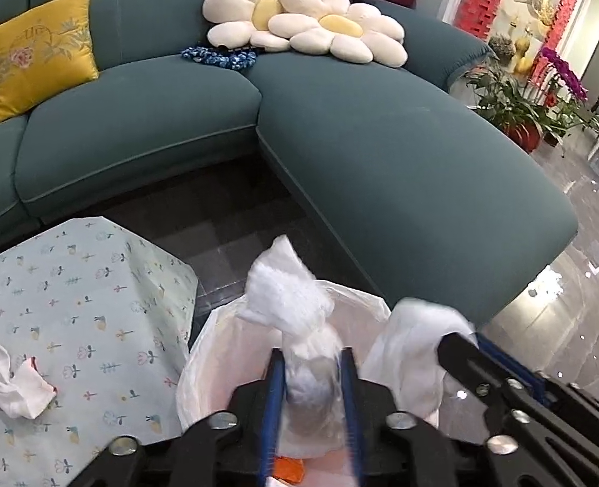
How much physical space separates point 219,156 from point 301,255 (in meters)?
0.379

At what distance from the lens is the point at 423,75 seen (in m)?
1.153

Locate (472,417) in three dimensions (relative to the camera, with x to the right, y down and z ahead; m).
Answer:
(0.462, 0.455, 0.710)

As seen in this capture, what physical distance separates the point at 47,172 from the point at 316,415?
0.838 m

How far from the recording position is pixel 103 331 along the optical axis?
1.054ft

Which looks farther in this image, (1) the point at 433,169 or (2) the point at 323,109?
(2) the point at 323,109

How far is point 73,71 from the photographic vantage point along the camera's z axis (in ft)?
2.505

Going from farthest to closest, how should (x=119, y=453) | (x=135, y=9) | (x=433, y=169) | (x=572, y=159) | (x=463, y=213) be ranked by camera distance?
1. (x=572, y=159)
2. (x=135, y=9)
3. (x=433, y=169)
4. (x=463, y=213)
5. (x=119, y=453)

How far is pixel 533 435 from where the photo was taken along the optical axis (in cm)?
6.4

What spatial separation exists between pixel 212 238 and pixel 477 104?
1435 millimetres

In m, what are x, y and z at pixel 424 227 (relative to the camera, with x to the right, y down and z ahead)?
(0.218, -0.031, 0.555)

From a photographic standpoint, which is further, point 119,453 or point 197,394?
point 197,394

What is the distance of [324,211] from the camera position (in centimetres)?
68.0

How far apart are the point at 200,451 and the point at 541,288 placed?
56.58 inches

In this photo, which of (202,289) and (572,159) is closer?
(202,289)

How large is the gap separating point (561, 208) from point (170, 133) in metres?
1.075

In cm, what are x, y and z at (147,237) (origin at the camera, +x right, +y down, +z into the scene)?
(-47.4, -2.7, 96.1)

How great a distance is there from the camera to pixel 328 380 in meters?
0.108

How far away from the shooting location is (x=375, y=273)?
58.3cm

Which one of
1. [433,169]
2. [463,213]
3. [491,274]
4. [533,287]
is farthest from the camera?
[533,287]

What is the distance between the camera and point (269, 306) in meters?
0.123

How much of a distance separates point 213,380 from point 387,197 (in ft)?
1.460

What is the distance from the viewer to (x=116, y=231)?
0.423 meters
